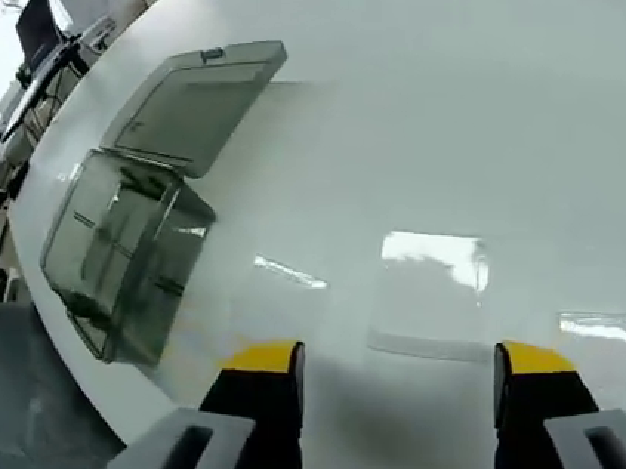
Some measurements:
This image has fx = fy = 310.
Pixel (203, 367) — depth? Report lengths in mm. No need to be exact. It's about 163 mm away.
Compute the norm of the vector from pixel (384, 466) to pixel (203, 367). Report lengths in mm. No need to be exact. That's roughly 109 mm.
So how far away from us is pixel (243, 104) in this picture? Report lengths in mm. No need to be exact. Somewhere near 184 mm.
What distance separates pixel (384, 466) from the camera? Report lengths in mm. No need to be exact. 113 mm, roughly.
